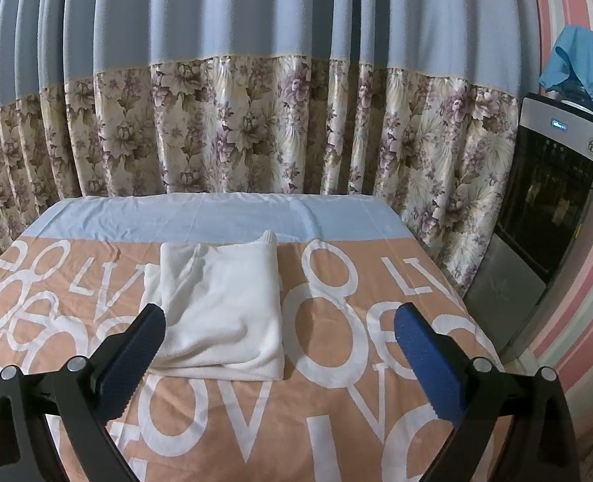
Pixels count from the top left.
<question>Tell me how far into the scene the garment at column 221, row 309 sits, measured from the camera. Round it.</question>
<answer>It's 15 inches away.</answer>
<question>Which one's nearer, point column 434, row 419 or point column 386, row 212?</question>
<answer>The closer one is point column 434, row 419.</answer>
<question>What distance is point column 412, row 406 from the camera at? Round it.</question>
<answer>Estimated at 11 inches.</answer>
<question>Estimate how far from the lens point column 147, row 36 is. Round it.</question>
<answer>It's roughly 25 inches from the lens.</answer>
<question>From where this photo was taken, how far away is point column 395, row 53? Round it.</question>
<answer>About 27 inches from the camera.</answer>
